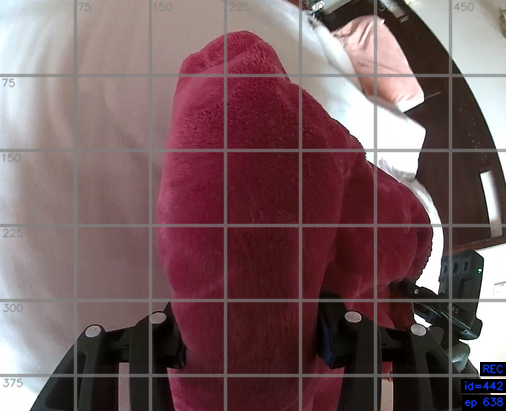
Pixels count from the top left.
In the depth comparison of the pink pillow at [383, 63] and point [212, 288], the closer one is point [212, 288].
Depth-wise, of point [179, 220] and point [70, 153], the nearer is point [179, 220].
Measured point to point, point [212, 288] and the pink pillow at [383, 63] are 143.4 centimeters apart.
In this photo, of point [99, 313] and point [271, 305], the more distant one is point [99, 313].
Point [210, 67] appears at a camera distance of 9.5 centimeters.
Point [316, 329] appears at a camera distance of 8.1 centimeters.
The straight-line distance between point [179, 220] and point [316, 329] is 6.8 centimeters.
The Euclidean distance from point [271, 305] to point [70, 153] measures 20.2 centimeters.
